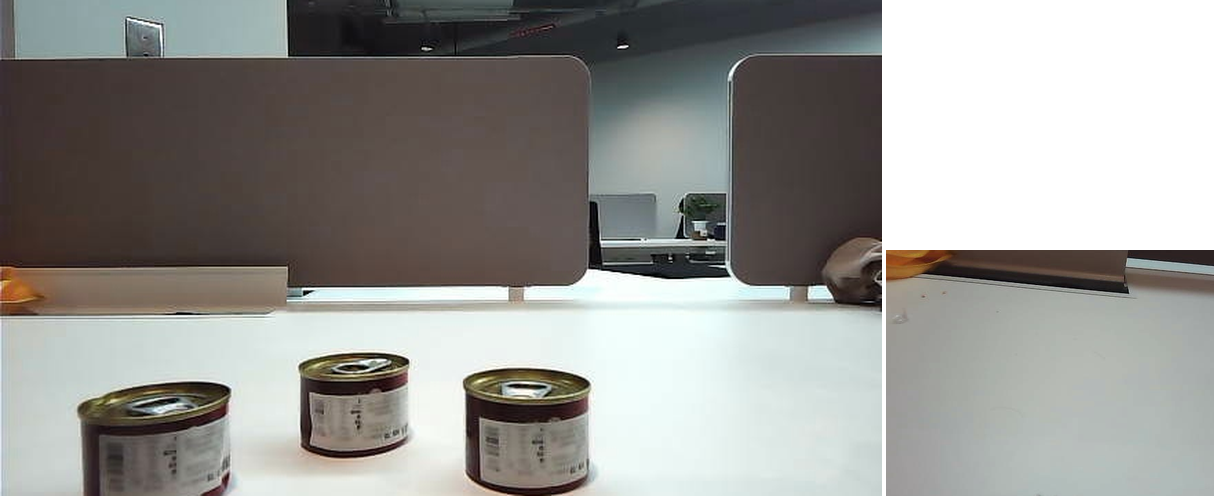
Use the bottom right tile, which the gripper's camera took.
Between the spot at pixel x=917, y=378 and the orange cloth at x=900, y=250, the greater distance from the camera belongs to the orange cloth at x=900, y=250.
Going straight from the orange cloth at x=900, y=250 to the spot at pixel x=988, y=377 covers 13.1 in.
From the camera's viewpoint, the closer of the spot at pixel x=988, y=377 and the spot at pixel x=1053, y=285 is the spot at pixel x=988, y=377.
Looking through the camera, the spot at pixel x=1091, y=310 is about 18.5 in away.
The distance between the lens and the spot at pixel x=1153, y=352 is 14.9 in.
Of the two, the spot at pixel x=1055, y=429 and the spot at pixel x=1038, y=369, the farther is the spot at pixel x=1038, y=369.
